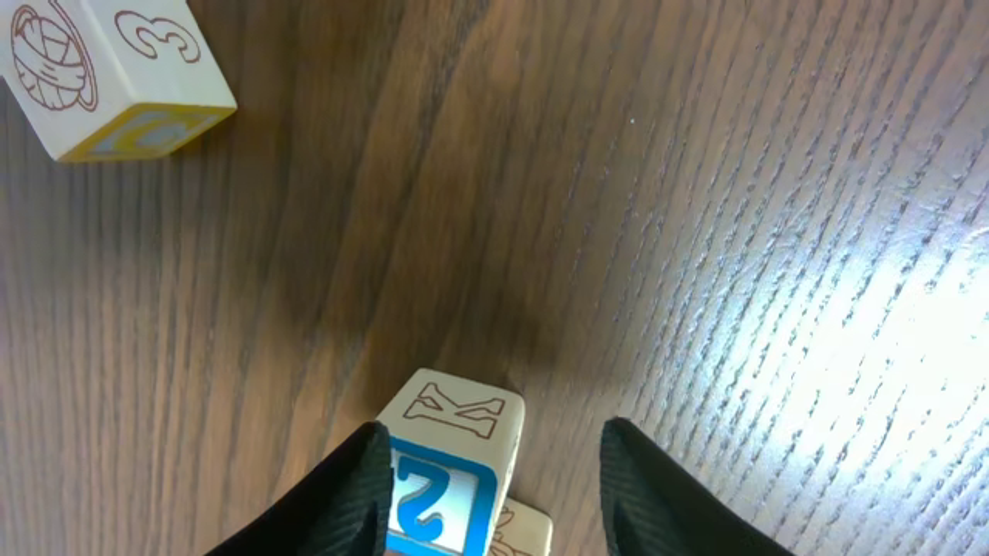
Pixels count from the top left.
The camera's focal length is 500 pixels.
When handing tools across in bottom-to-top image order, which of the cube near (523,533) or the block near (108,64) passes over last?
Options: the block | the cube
the block
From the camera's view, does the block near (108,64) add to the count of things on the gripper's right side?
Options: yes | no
no
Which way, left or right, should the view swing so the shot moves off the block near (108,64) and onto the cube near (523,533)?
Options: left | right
right
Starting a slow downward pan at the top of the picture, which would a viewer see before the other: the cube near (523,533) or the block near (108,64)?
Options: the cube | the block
the block
